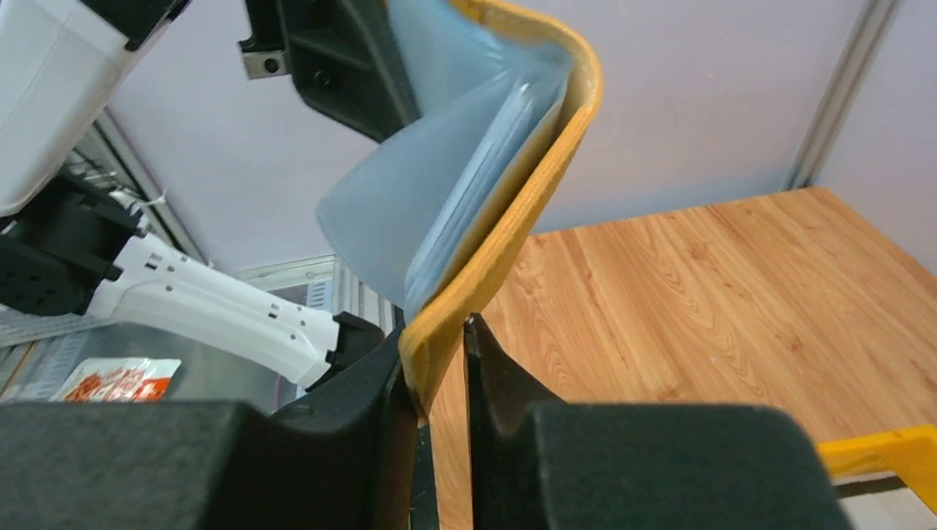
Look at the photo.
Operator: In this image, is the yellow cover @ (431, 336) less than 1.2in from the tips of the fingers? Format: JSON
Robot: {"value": false}
